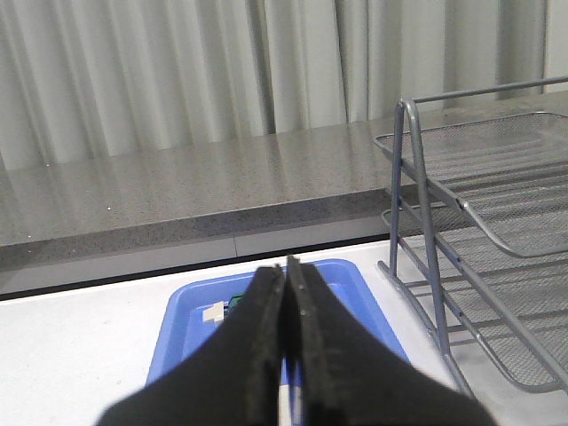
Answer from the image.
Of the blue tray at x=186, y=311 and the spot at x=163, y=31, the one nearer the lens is the blue tray at x=186, y=311.
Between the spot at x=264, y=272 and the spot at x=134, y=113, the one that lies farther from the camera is the spot at x=134, y=113.
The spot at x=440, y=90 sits 129 centimeters from the camera.
